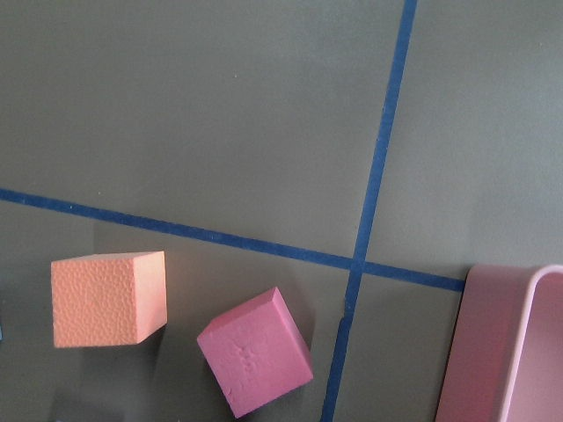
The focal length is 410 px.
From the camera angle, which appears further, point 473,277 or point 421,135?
point 421,135

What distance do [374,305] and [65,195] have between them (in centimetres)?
27.6

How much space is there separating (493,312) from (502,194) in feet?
0.359

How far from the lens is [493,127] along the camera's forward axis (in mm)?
333

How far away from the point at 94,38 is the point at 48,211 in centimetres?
15.3

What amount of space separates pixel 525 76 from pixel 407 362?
0.253 metres

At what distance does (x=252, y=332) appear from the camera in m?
0.280

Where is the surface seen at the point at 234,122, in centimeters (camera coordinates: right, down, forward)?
(-4.0, -7.3, 34.1)

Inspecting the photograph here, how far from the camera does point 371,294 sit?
33.4 cm

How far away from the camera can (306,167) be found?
1.109 feet

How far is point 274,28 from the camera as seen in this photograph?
34.1 cm

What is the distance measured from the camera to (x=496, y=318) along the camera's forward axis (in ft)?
0.869

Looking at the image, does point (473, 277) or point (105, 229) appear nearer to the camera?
point (473, 277)

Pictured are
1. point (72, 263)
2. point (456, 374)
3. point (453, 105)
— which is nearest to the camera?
point (72, 263)

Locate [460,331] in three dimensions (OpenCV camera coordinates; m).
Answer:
(0.139, 0.095, 0.317)

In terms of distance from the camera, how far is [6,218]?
1.140ft

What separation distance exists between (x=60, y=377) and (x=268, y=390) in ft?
0.626

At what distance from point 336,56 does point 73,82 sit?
0.737 ft

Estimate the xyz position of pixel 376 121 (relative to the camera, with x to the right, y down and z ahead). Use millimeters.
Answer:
(78, -73, 336)

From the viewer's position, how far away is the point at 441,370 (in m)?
0.332

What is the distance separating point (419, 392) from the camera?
13.08 inches

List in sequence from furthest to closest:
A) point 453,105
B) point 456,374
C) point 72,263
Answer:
point 453,105, point 456,374, point 72,263

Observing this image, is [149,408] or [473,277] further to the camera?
[149,408]
